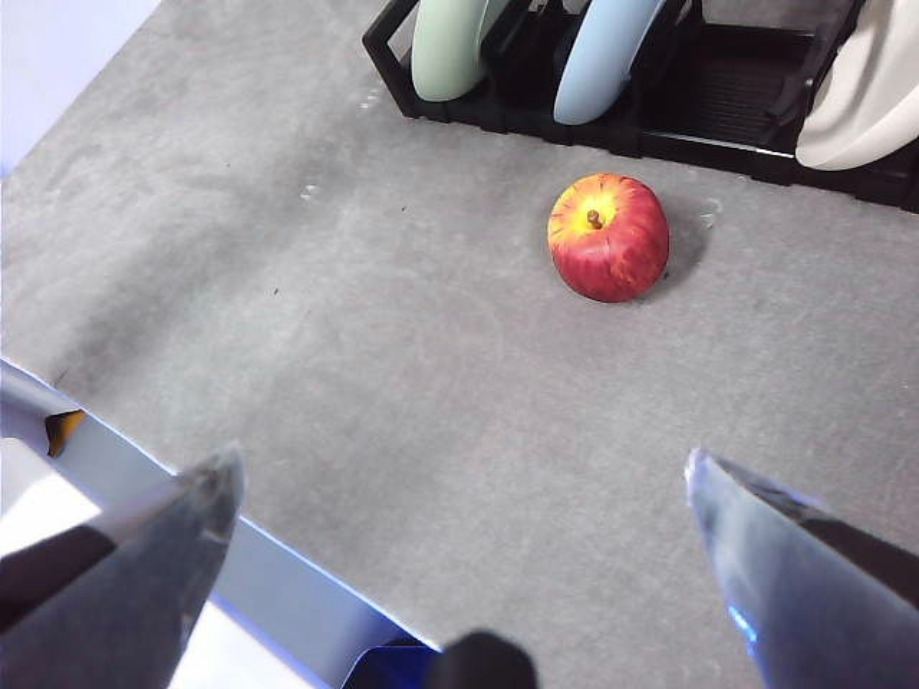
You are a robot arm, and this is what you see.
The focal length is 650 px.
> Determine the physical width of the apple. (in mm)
70 millimeters
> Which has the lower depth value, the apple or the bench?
The apple, I think.
